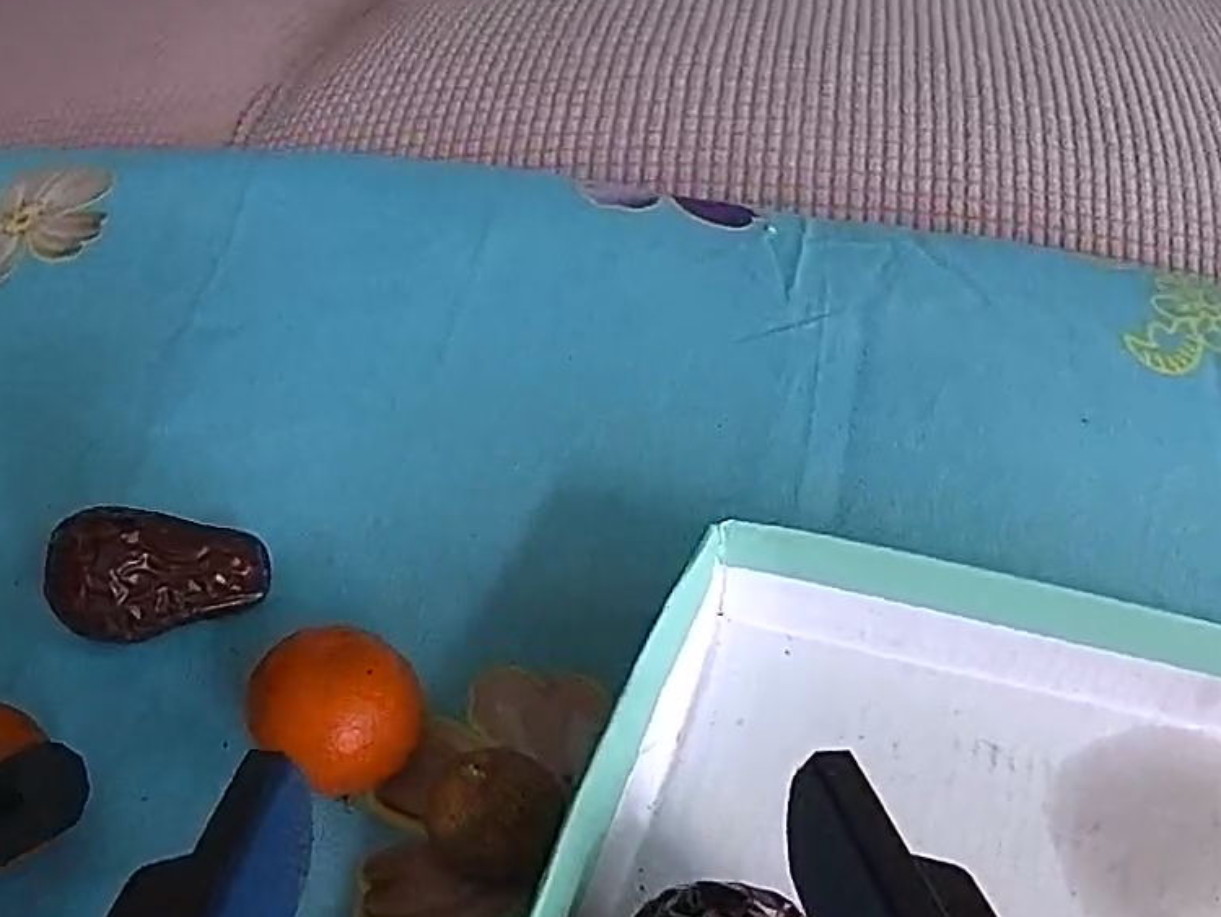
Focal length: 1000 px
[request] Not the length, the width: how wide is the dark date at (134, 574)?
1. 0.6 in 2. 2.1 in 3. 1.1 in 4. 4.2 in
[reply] 3.
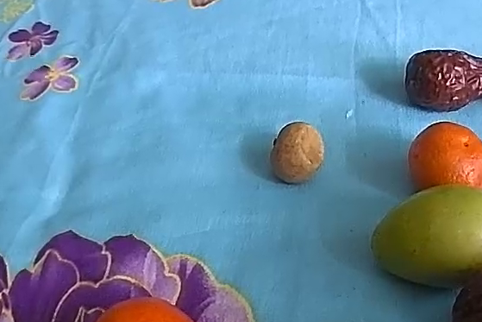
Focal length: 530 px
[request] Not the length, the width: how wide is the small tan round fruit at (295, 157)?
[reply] 0.9 in
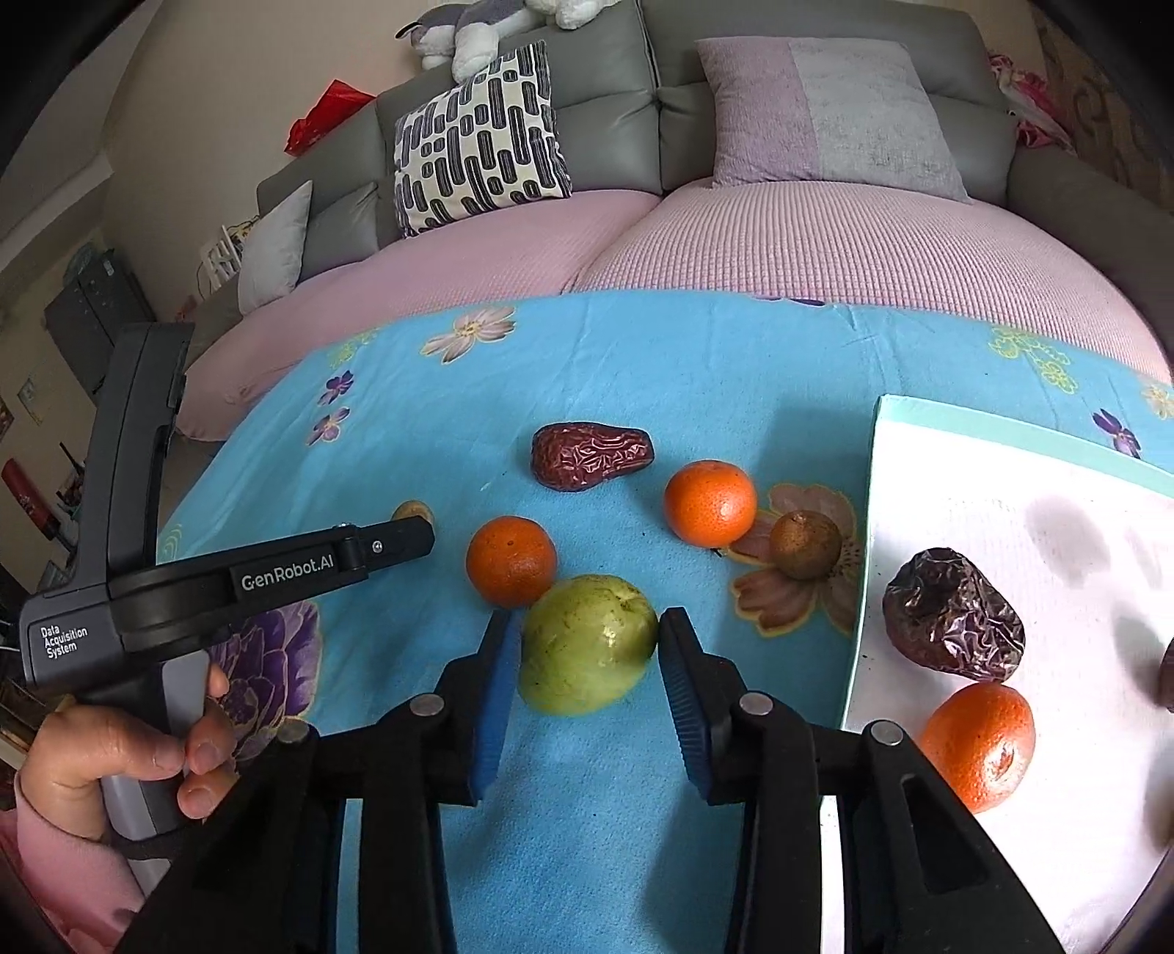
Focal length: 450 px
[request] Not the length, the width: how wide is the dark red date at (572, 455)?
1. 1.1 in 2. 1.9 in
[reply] 1.
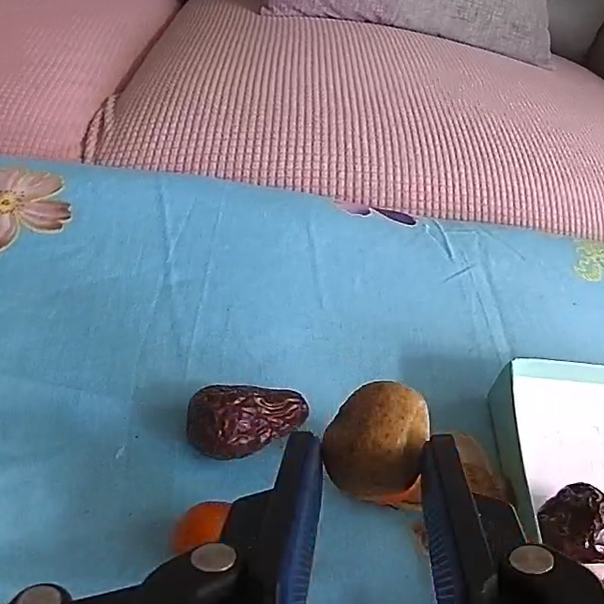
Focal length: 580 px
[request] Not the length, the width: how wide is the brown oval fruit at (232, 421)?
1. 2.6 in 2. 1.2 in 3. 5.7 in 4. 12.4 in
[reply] 2.
